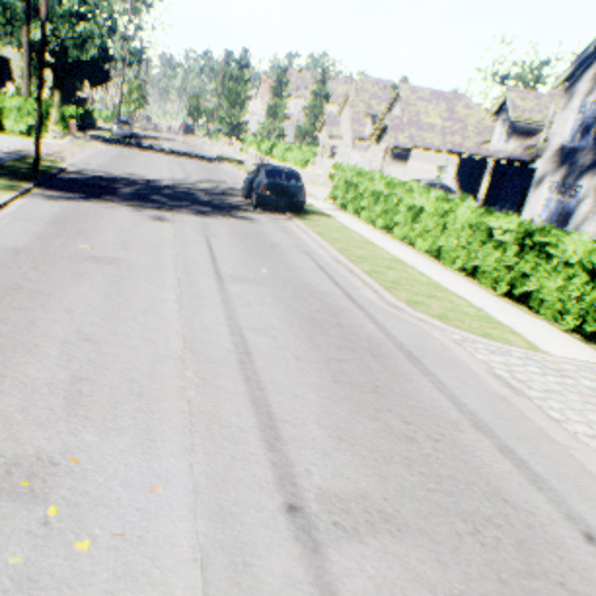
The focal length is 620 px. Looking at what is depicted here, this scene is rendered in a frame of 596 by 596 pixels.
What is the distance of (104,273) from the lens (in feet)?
36.2

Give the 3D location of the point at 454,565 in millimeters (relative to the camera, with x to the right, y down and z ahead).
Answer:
(1183, 2070, 4791)

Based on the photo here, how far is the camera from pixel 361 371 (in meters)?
8.74

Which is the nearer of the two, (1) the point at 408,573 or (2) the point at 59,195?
(1) the point at 408,573

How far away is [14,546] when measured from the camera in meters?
3.77

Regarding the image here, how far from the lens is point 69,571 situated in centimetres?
368

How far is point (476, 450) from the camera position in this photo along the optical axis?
6970 mm

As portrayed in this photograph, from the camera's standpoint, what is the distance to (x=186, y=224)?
1798 centimetres

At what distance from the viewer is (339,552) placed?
15.1 feet

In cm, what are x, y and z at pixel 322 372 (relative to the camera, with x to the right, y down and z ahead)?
(28, 102, 833)

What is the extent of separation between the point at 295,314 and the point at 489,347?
3401 millimetres

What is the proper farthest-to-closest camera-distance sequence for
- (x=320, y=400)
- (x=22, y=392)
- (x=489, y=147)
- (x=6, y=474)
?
1. (x=489, y=147)
2. (x=320, y=400)
3. (x=22, y=392)
4. (x=6, y=474)

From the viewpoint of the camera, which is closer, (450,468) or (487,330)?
(450,468)

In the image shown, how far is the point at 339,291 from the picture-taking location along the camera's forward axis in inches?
533

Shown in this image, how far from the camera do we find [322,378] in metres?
8.12

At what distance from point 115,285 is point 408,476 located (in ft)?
20.8

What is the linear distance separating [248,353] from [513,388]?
12.6ft

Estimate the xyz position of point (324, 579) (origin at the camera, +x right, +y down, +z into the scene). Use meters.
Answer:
(0.18, 1.99, 4.25)

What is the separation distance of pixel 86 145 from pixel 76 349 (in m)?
37.0

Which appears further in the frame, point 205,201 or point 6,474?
point 205,201

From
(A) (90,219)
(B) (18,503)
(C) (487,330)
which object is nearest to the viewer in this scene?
(B) (18,503)

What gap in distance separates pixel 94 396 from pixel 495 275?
12.4m

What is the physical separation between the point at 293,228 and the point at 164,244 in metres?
7.40
